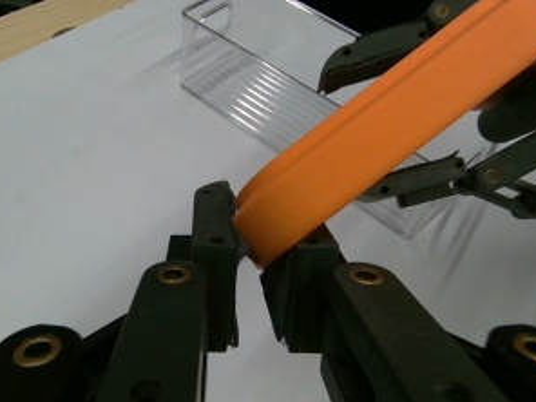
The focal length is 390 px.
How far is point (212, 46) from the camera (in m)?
0.324
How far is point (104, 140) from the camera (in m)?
0.330
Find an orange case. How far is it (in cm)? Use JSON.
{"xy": [504, 31], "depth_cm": 7.6}
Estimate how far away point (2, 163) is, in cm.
30.2
